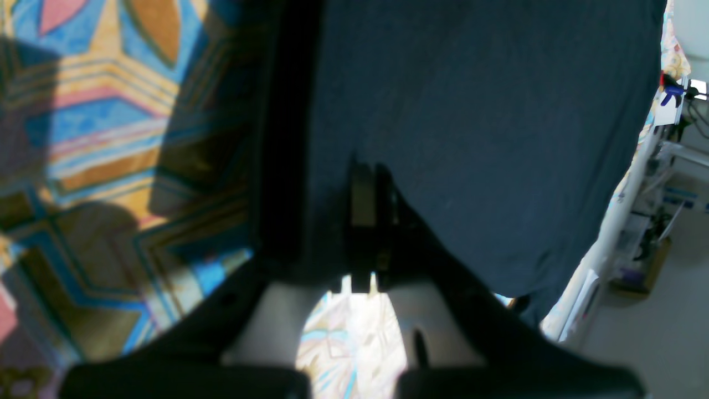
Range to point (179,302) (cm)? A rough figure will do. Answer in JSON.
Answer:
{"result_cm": 10}
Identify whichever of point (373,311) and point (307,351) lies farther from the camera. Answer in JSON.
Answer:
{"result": "point (373,311)"}
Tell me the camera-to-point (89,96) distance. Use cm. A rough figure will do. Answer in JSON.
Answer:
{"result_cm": 7}
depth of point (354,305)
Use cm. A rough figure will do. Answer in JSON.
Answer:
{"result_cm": 15}
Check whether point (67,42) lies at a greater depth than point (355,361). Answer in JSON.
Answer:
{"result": false}
